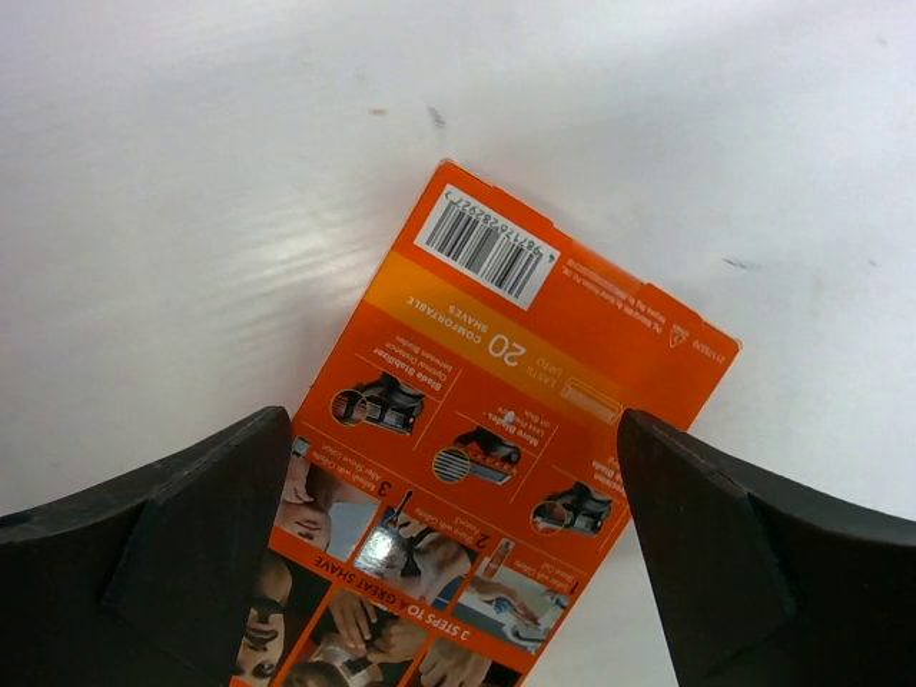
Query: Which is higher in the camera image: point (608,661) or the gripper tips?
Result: The gripper tips.
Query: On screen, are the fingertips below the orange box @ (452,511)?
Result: No.
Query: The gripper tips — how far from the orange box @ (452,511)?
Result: 2.9 cm.
